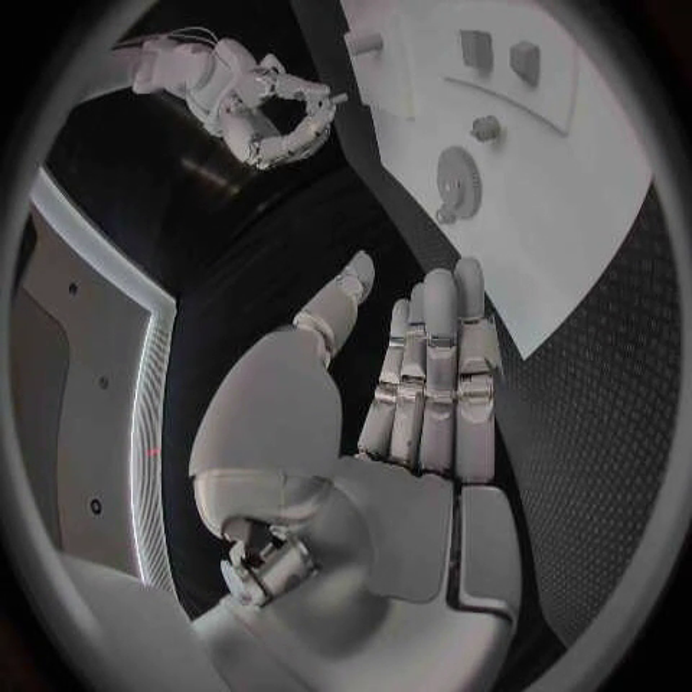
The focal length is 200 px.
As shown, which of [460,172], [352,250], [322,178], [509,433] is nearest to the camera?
[460,172]

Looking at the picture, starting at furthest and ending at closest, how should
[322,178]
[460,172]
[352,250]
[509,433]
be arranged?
[322,178], [352,250], [509,433], [460,172]

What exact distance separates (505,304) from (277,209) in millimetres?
1545

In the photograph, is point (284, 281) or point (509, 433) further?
point (284, 281)

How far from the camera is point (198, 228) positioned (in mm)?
1169

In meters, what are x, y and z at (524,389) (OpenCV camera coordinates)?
(0.202, 0.041, 0.174)

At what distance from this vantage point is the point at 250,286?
116.0 centimetres

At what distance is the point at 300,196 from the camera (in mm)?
1246

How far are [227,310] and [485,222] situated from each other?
141.8 centimetres

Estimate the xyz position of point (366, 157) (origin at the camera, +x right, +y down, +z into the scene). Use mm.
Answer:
(42, -365, 395)

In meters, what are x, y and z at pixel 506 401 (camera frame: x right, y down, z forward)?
(0.219, 0.062, 0.220)

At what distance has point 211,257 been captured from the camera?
1.40m

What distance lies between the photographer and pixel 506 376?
204 millimetres

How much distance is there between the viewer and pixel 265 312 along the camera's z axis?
1046 millimetres

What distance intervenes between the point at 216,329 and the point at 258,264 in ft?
1.51

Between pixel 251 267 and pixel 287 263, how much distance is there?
1.073ft

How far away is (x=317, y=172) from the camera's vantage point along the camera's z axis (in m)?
1.14

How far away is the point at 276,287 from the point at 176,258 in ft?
3.64

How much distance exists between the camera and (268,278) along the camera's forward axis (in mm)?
1111

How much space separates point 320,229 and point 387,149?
876mm

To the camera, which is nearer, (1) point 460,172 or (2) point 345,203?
(1) point 460,172

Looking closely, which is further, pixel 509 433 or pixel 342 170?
pixel 342 170

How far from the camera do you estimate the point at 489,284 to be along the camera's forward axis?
0.18 meters
